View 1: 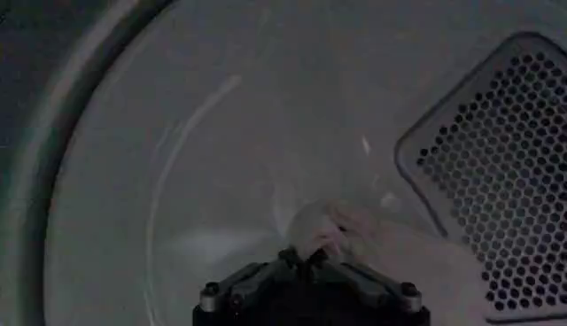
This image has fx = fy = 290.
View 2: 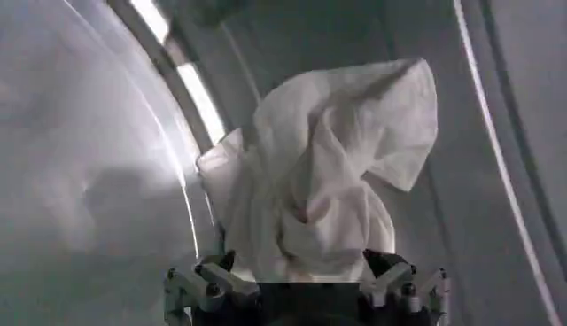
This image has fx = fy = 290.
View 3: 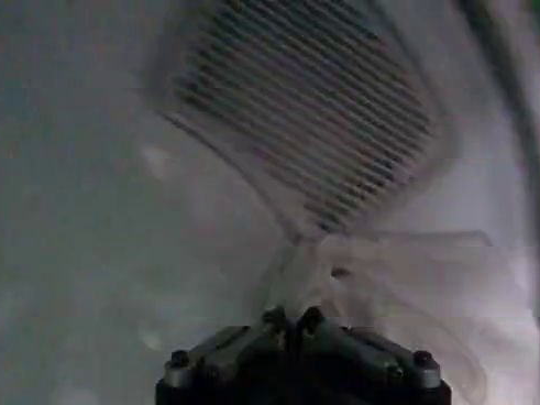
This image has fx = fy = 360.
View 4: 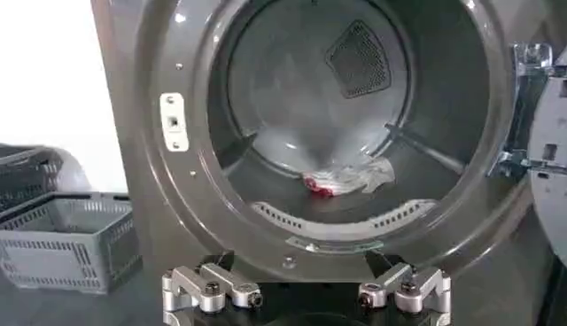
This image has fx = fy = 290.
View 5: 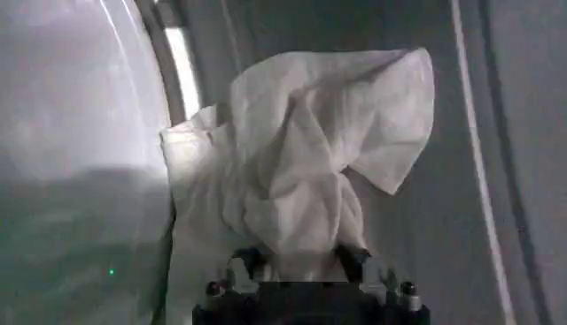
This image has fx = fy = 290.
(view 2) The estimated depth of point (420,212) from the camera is twenty-nine centimetres.
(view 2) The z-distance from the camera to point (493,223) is twenty-seven centimetres.
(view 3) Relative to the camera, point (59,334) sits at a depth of twenty-four centimetres.
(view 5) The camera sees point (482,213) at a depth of twenty-four centimetres.
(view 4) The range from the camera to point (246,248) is twenty-four centimetres.
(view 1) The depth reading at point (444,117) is twenty-three centimetres.
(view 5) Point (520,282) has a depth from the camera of twenty-two centimetres.
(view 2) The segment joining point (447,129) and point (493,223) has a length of ten centimetres.
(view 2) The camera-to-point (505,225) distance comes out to twenty-seven centimetres.
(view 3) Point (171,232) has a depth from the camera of twenty-three centimetres.
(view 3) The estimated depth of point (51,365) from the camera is twenty-four centimetres.
